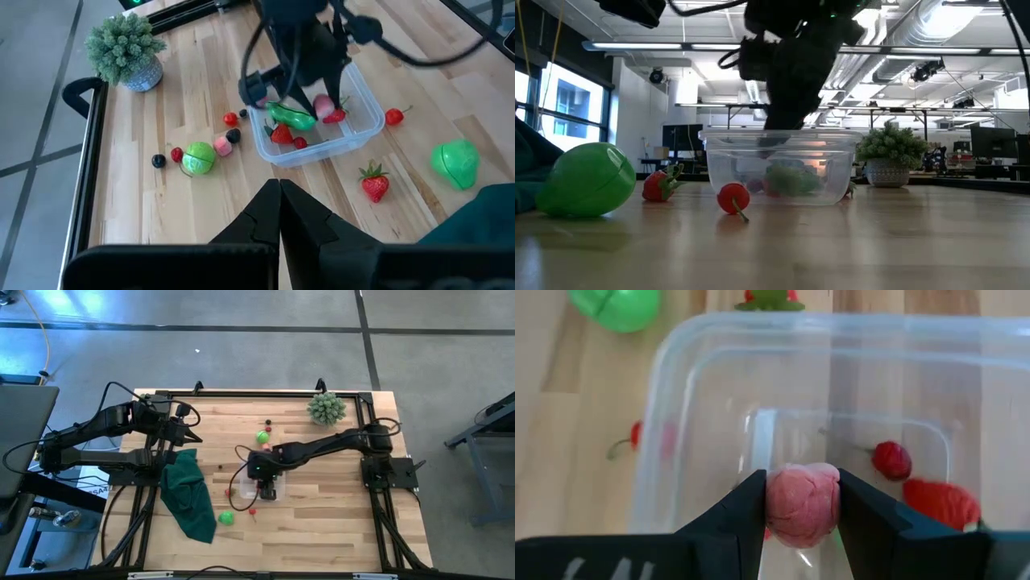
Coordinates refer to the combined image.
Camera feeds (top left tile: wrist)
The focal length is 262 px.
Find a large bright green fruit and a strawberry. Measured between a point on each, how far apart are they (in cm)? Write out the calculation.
Large bright green fruit: at (456, 161), depth: about 30.1 cm
Strawberry: at (281, 133), depth: about 41.5 cm
Gap in the image plane: about 19.8 cm
Depth gap = 41.5 - 30.1 = 11.4 cm
Straight-line distance = sqrt(gap in the image plane^2 + depth gap^2) = sqrt(19.8^2 + 11.4^2) = 22.8 cm
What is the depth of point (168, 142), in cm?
48.1
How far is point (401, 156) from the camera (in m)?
0.361
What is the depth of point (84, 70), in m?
2.408
